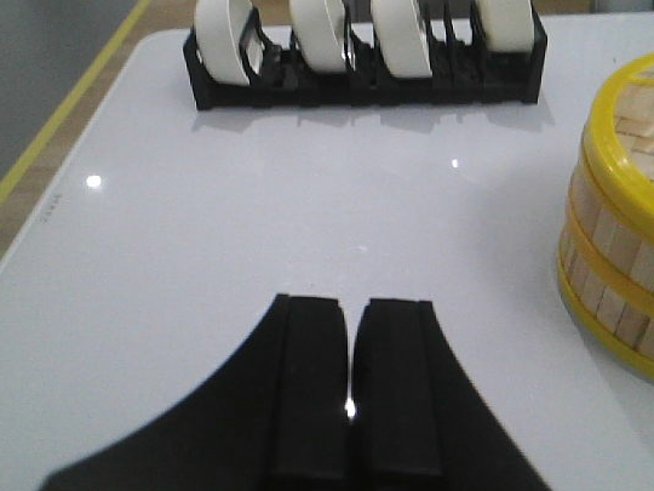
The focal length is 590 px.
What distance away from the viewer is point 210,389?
0.281 feet

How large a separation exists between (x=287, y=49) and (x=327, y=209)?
0.30 meters

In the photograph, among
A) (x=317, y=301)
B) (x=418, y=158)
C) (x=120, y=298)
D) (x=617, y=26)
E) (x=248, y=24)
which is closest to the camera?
(x=317, y=301)

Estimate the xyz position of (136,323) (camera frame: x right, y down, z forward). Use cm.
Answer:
(-15.1, 6.1, 48.6)

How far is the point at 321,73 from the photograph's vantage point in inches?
27.16

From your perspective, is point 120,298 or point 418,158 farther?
point 418,158

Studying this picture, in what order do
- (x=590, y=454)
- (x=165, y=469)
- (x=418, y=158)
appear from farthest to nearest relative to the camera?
(x=418, y=158) > (x=590, y=454) > (x=165, y=469)

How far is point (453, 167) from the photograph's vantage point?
1.965ft

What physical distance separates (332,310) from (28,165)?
2270 millimetres

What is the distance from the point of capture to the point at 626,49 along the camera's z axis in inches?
29.29

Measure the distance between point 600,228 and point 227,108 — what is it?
1.532ft

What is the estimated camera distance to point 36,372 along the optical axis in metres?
0.46

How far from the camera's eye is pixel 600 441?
1.258ft

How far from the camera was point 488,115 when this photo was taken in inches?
26.04

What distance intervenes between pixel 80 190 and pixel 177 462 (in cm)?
59.7

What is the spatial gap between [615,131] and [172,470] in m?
0.38

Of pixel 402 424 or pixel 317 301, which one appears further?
pixel 317 301

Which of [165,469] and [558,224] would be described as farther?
[558,224]

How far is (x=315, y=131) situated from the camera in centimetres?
66.3

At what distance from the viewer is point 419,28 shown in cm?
62.8

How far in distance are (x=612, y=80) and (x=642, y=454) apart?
250mm

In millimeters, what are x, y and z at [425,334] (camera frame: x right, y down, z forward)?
(17, 15, 105)

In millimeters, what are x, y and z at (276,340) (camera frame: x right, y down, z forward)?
(-8, 16, 100)
